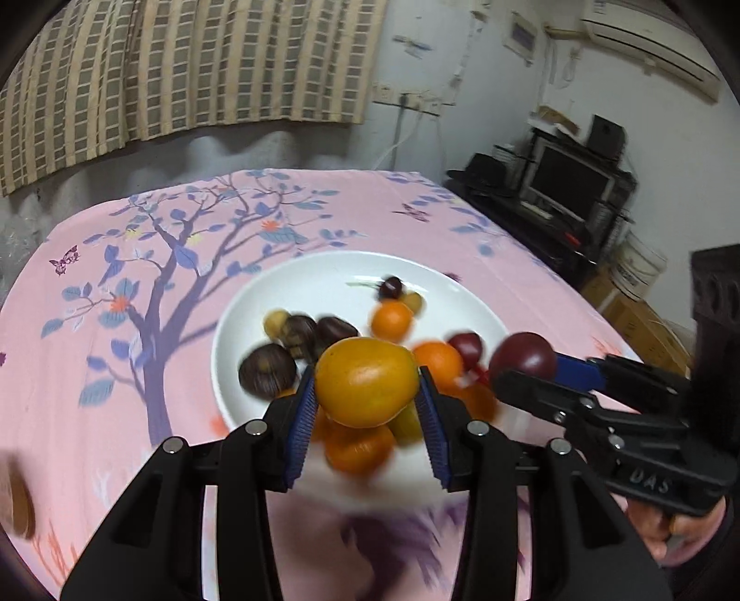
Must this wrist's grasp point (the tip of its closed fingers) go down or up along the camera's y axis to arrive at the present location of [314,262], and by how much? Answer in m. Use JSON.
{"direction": "up", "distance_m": 0.078}

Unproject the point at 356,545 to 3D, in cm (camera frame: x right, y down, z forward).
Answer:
(-0.6, 14.9, 12.9)

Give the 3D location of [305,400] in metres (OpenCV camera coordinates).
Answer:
(-0.021, 0.034, 0.095)

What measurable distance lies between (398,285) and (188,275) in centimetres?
23.6

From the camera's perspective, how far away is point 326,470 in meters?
0.154

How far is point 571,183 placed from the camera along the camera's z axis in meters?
1.046

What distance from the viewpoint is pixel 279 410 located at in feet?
0.289

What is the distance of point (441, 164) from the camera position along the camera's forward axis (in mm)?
1206

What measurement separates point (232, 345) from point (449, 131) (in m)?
1.339

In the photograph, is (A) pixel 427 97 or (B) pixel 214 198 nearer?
(B) pixel 214 198

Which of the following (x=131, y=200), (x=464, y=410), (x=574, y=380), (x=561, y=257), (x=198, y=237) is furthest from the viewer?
(x=561, y=257)

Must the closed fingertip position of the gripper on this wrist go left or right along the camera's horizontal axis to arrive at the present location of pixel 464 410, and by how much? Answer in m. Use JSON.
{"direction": "right", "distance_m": 0.034}

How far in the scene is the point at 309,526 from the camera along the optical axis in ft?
0.437

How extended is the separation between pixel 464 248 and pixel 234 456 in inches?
16.68

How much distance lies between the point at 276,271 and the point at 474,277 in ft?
0.834

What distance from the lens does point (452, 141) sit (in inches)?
45.54

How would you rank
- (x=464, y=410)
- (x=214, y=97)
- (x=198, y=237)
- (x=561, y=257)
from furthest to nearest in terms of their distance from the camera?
(x=561, y=257) → (x=214, y=97) → (x=198, y=237) → (x=464, y=410)

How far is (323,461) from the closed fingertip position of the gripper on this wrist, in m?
0.077

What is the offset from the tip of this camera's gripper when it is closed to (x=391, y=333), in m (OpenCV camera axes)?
(0.021, -0.011, 0.105)

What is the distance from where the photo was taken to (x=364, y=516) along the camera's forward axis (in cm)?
14.5

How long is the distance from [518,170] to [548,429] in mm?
1526

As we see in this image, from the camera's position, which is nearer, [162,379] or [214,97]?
[162,379]

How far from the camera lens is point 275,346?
19.9cm

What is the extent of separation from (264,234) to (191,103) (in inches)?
26.16

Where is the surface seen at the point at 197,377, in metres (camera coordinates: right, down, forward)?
(-0.135, 0.058, 0.194)

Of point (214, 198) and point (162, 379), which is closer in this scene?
point (162, 379)

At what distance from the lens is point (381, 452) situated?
0.494ft
